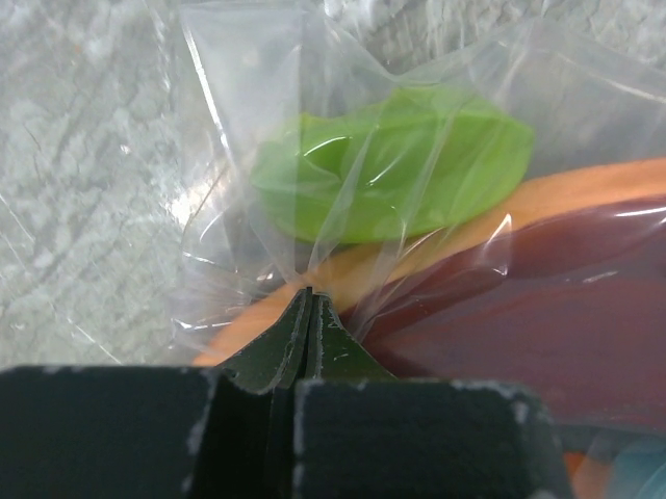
Question: What's the along-axis gap between the gripper tips and the green fruit at column 421, row 160 in metres? Digits only.
Answer: 0.043

Question: side-to-side offset of the green fruit at column 421, row 160 from fingertips
[metres] Digits only. Use signs: + is right.
Answer: 0.039

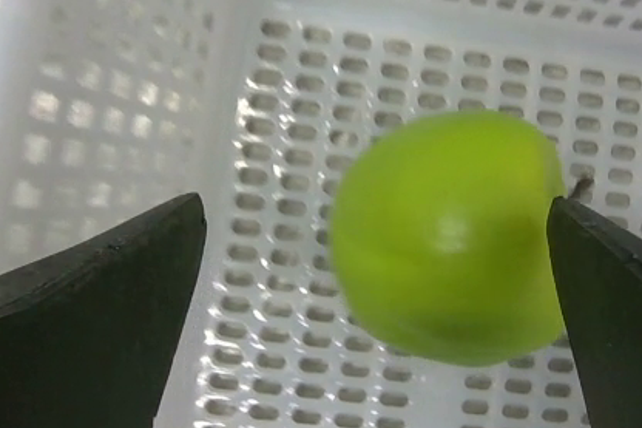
Question: What's the along-axis gap between the gripper tips and the green fruit at column 439, row 220 in metres? Digits only.
Answer: 0.006

Question: side-to-side offset of the green fruit at column 439, row 220 from fingertips
[metres] Digits only. Use signs: + is right.
Answer: 0.017

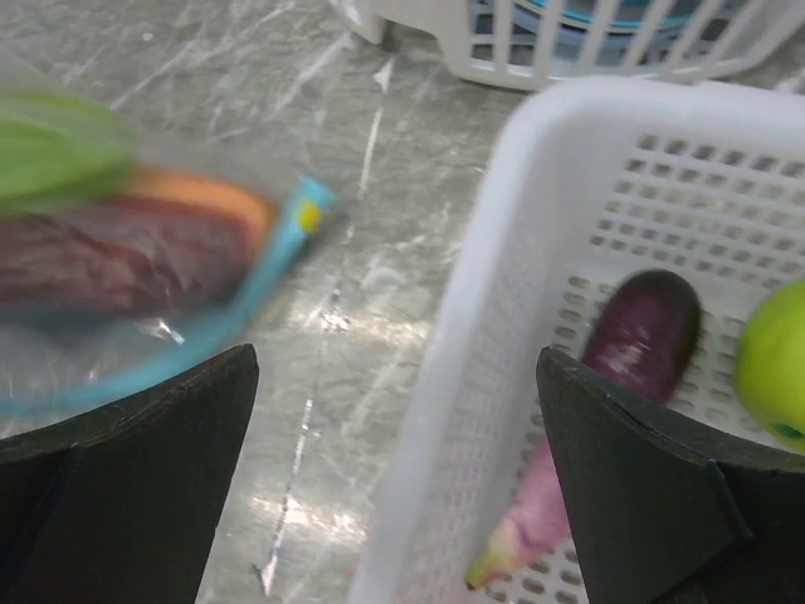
Question: What's the along-axis gap between the gripper tips and the green round fruit at column 770, row 359 in metres? Digits only.
Answer: 0.028

Question: side-to-side offset of the green round fruit at column 770, row 359 from fingertips
[metres] Digits only. Positive means right.
Answer: 0.150

